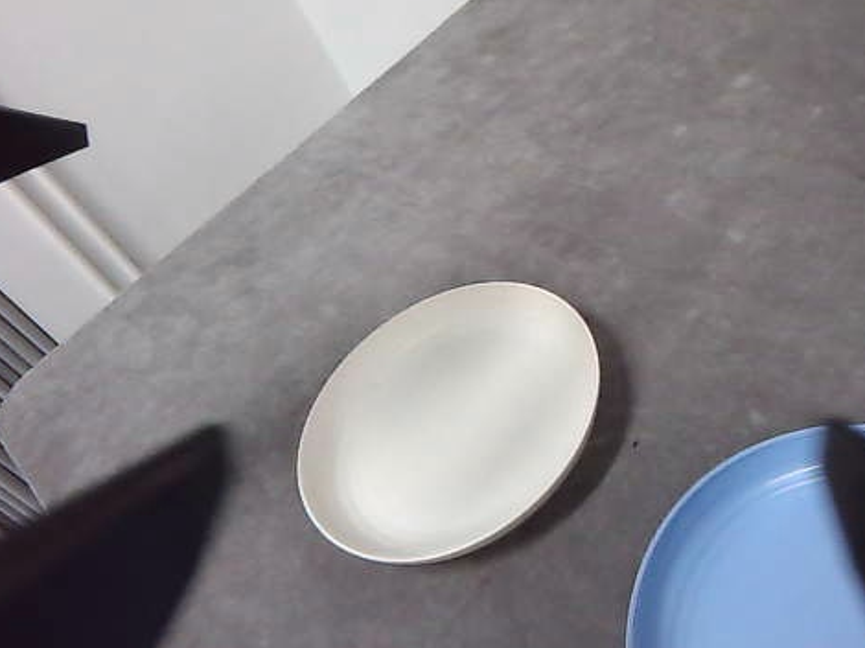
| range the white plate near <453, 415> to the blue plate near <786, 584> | 22.8 centimetres |
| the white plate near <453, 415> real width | 19.9 centimetres |
